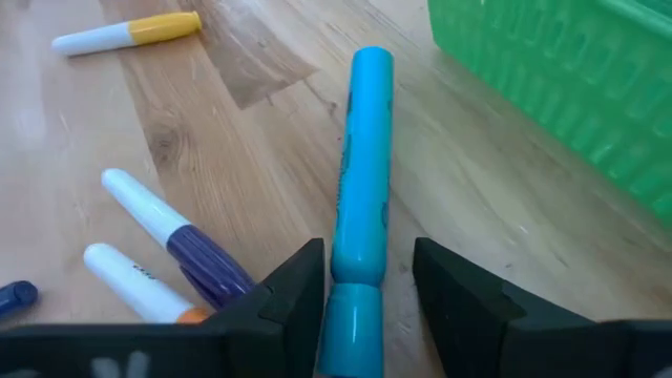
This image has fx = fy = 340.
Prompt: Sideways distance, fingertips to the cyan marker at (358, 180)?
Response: 0.4 cm left

